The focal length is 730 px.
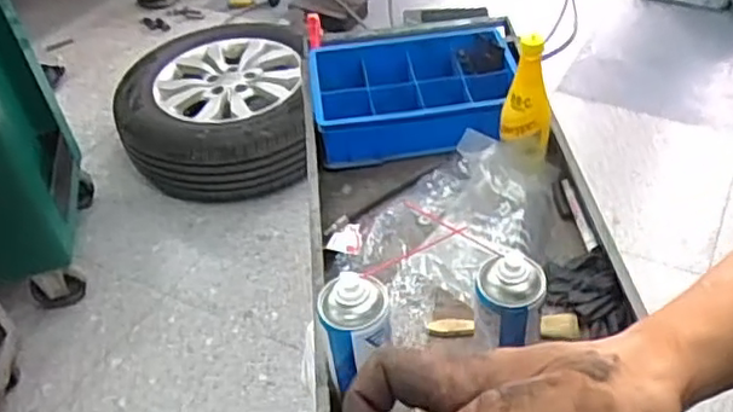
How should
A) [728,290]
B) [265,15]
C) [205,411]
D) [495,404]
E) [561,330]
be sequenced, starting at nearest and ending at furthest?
[495,404] < [728,290] < [561,330] < [205,411] < [265,15]

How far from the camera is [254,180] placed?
1.93 metres

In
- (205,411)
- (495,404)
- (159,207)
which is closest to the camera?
(495,404)

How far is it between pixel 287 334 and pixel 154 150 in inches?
22.29

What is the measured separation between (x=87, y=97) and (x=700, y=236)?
177.1 cm

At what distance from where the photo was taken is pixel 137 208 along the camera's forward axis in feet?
6.35

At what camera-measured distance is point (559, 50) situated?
2.24m

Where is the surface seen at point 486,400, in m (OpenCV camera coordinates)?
(0.044, 0.071, 0.266)

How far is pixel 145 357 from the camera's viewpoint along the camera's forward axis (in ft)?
5.44

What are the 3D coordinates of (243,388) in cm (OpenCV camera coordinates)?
(-25.7, 38.6, 159.5)

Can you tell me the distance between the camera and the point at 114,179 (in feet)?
6.65

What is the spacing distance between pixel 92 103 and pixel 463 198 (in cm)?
167.2

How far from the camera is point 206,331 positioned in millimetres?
1699

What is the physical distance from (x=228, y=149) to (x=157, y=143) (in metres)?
0.17

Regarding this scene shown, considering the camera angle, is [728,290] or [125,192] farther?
[125,192]

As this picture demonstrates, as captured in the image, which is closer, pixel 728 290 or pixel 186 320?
pixel 728 290

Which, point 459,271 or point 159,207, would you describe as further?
point 159,207

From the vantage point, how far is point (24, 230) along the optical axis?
5.266ft

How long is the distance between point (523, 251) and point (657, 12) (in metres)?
1.87

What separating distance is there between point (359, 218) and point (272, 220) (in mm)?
1021

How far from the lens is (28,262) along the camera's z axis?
1627 millimetres

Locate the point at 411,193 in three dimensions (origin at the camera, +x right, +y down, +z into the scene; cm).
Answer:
(5.9, -1.6, 93.8)

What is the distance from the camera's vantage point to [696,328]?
1.009 feet
